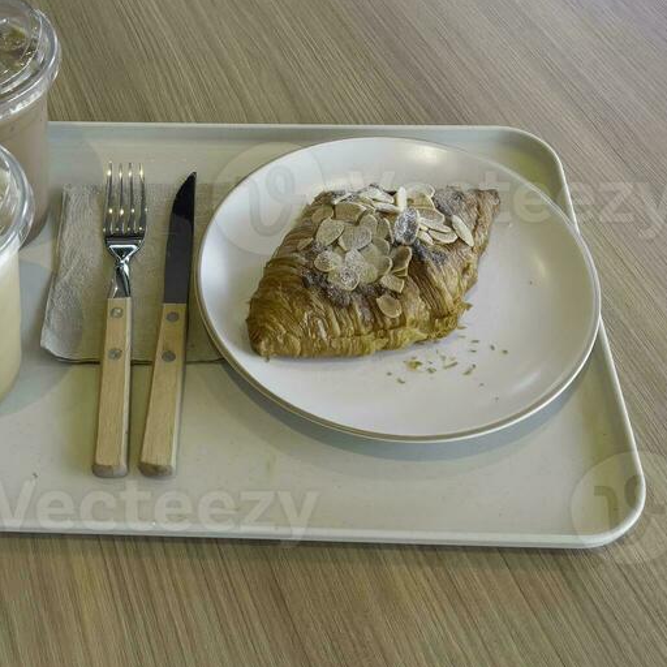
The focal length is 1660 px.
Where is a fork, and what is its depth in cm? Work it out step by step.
Position in the image: (117, 318)
Edges: (110, 477), (128, 164)
Apparent size = sqrt((128 - 110)**2 + (477 - 164)**2) = 314 px
Actual size ~ 15.2 cm
Distance = focal length * actual size / apparent size = 1660 * 15.2 / 314 = 80.4 cm
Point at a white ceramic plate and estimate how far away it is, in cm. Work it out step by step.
Position in the image: (498, 322)
Edges: (201, 252), (592, 341)
Apparent size = sqrt((592 - 201)**2 + (341 - 252)**2) = 401 px
Actual size ~ 19.8 cm
Distance = focal length * actual size / apparent size = 1660 * 19.8 / 401 = 82.0 cm
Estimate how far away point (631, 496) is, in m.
0.76
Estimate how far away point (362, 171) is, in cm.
88.3
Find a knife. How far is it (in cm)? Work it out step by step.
Position in the image: (171, 340)
Edges: (158, 476), (192, 173)
Apparent size = sqrt((192 - 158)**2 + (476 - 173)**2) = 305 px
Actual size ~ 14.7 cm
Distance = focal length * actual size / apparent size = 1660 * 14.7 / 305 = 80.0 cm
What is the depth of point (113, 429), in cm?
77.0
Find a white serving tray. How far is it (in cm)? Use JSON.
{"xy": [226, 414], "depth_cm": 79.4}
